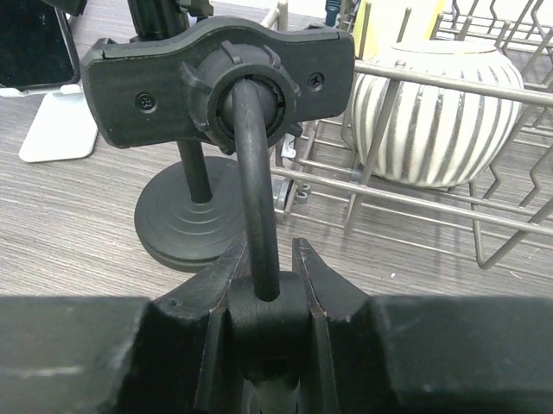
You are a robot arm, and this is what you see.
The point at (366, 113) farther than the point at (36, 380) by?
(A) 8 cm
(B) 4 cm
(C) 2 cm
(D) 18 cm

(D) 18 cm

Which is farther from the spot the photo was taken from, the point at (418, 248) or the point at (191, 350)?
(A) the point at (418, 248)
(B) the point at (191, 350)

(A) the point at (418, 248)

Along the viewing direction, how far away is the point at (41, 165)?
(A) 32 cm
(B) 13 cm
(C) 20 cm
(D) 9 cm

(A) 32 cm

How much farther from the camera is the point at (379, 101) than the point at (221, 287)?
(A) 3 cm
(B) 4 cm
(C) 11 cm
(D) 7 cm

(C) 11 cm

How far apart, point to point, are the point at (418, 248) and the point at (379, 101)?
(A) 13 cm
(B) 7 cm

(A) 13 cm

